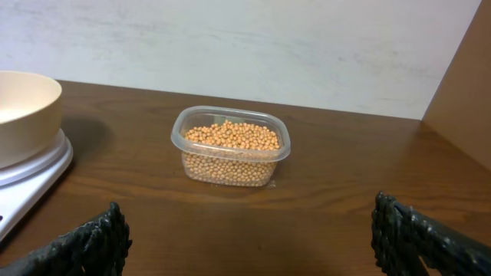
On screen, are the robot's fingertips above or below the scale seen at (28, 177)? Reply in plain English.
In the 2D image, the robot's fingertips are below the scale seen at (28, 177).
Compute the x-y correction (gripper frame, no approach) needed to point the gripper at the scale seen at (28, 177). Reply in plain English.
It's 24.6 centimetres to the left and 8.8 centimetres down in the gripper's frame.
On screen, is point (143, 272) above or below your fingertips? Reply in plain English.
Point (143, 272) appears below the fingertips in the frame.
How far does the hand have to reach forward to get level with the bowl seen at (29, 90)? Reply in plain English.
It's 25.5 centimetres.
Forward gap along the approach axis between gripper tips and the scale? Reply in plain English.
16.3 centimetres forward.
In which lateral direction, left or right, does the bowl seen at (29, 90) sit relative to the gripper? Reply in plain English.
That's left.
